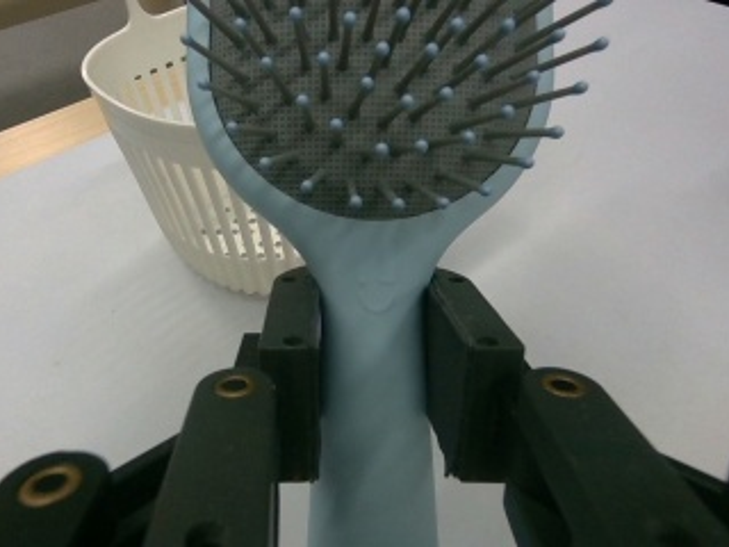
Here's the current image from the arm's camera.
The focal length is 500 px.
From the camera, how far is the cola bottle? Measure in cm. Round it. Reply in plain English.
I don't see a cola bottle.

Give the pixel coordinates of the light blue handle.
[374, 399]

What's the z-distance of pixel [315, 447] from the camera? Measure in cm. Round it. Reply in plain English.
Pixel [315, 447] sits about 8 cm away.

